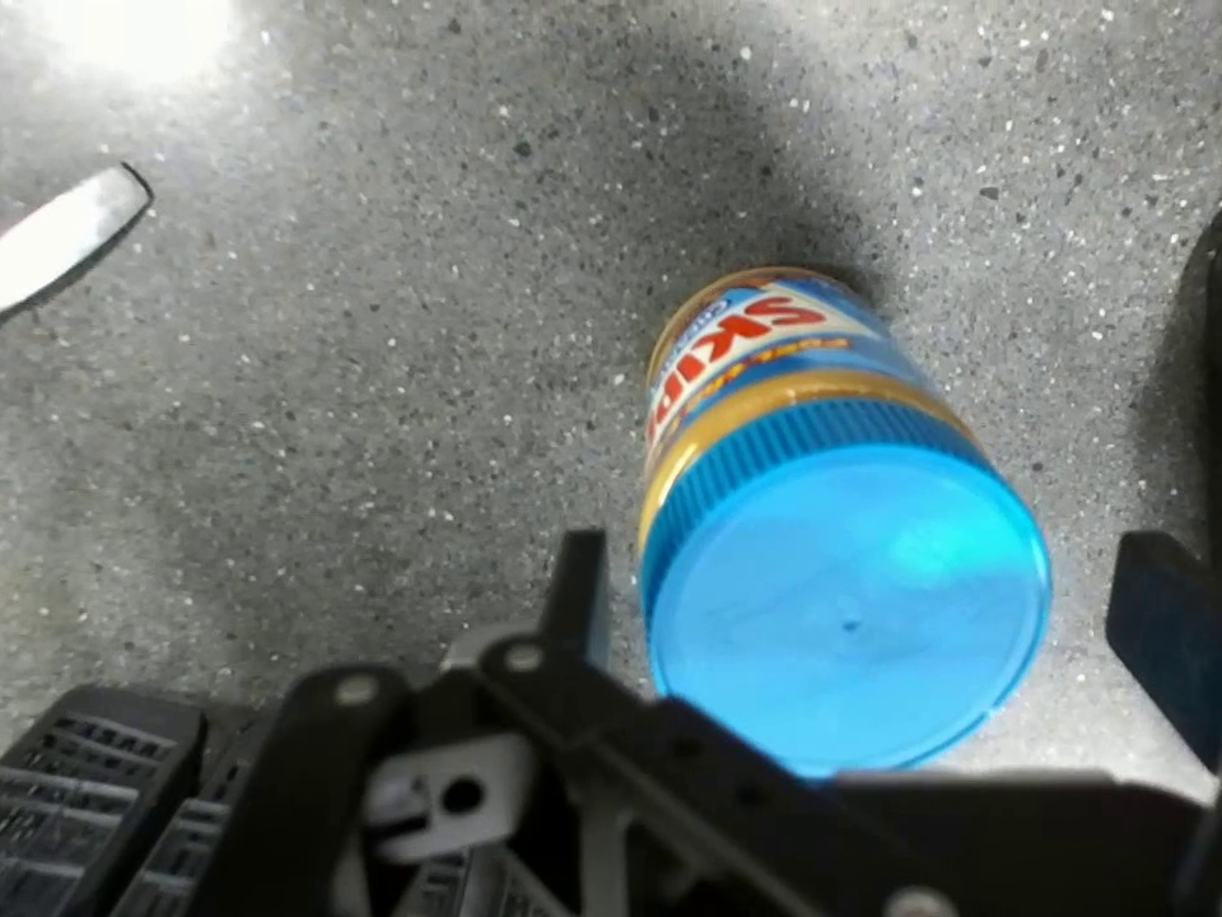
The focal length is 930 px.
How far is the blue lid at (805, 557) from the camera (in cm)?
16.6
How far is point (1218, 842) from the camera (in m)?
0.076
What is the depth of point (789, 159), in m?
0.256
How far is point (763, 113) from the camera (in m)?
0.251
